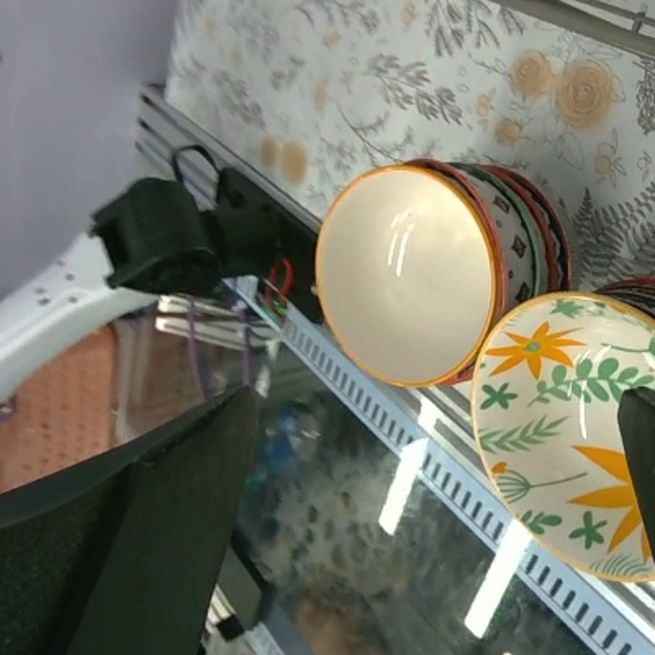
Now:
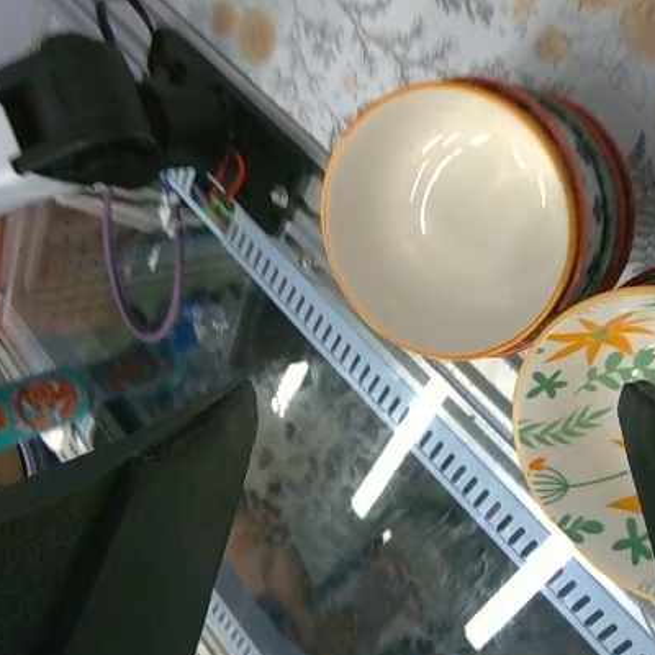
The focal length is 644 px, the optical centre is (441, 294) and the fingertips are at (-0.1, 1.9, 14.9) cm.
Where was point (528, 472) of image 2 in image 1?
[492, 475]
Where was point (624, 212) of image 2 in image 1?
[553, 249]
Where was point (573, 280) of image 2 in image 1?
[502, 304]
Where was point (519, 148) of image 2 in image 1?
[449, 207]
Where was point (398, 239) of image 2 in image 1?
[382, 297]
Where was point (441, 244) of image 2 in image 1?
[415, 297]
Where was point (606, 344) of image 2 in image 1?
[545, 358]
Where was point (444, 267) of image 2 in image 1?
[418, 313]
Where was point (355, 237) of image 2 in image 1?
[347, 297]
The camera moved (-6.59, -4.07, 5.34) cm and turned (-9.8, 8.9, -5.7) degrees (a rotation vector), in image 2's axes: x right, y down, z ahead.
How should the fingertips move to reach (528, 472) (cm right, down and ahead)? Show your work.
Match in image 1: (492, 475)
Lens distortion: small
Corrected for the turn = (492, 475) rotated by (9.8, -8.9, 5.7) degrees = (379, 360)
Parallax in x = 379 - 528 = -149 px
Pixels from centre = 379 - 441 = -62 px
Depth = (focal length * move right - pixels from centre * move ahead) / parallax = (644 * (-6.59) - (-62) * 5.34) / (-149) = (-4243.96 - (-331.08)) / (-149) = -3912.88 / (-149) = 26.3 cm
Right of the camera = (x - centre x) * depth / focal length = (528 - 441) * 26.3 / 644 = 3.6 cm
Down from the camera = (y - centre y) * depth / focal length = (472 - 294) * 26.3 / 644 = 7.3 cm
Offset = (right, down, depth) - fingertips = (3.6, 7.3, 26.3) - (-0.1, 1.9, 14.9) = (3.7, 5.4, 11.4) cm
Would closing now pinch that exact spot? no
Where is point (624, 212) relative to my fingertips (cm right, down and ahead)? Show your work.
Match in image 1: (553, 249)
Lens distortion: small
Corrected for the turn = (553, 249) rotated by (9.8, -8.9, 5.7) degrees = (463, 144)
Parallax in x = 463 - 624 = -161 px
Pixels from centre = 463 - 441 = 22 px
Depth = (focal length * move right - pixels from centre * move ahead) / parallax = (644 * (-6.59) - 22 * 5.34) / (-161) = (-4243.96 - 117.48) / (-161) = -4361.44 / (-161) = 27.1 cm
Right of the camera = (x - centre x) * depth / focal length = (624 - 441) * 27.1 / 644 = 7.7 cm
Down from the camera = (y - centre y) * depth / focal length = (212 - 294) * 27.1 / 644 = -3.5 cm
Offset = (right, down, depth) - fingertips = (7.7, -3.5, 27.1) - (-0.1, 1.9, 14.9) = (7.8, -5.4, 12.2) cm
Would closing now pinch that exact spot? no
